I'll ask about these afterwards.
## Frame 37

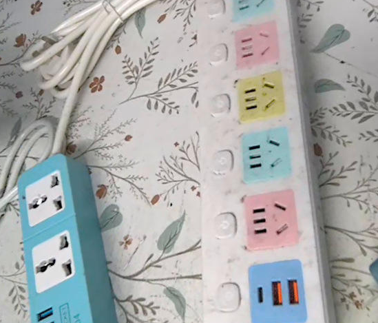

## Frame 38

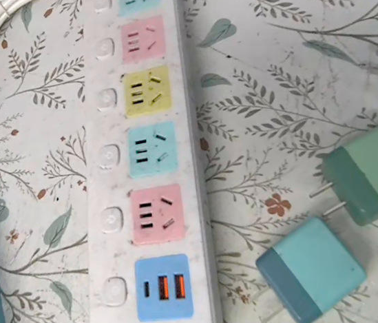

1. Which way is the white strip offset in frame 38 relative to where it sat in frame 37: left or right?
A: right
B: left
B: left
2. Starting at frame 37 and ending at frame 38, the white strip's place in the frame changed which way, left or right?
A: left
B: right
A: left
